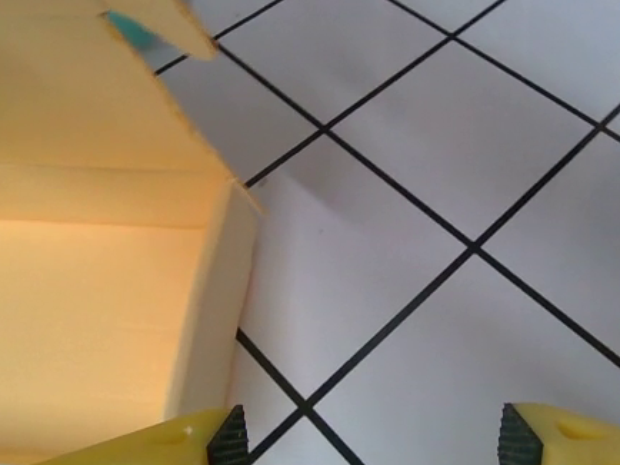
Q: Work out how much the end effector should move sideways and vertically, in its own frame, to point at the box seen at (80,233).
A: left: 132 millimeters; down: 45 millimeters
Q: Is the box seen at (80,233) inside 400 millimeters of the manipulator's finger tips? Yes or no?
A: yes
